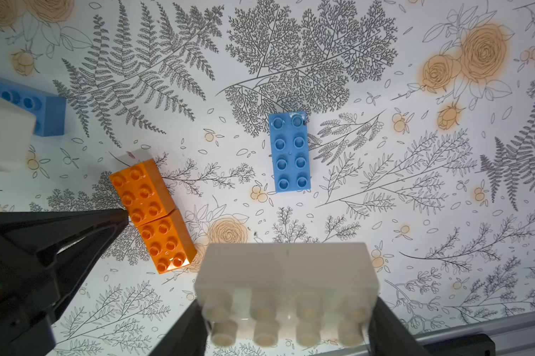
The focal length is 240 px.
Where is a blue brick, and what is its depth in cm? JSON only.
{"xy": [288, 123], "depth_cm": 19.6}
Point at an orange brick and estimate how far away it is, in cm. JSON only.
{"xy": [139, 185], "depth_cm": 20.3}
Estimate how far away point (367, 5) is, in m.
0.196
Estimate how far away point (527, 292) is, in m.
0.260
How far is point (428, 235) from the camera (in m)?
0.243
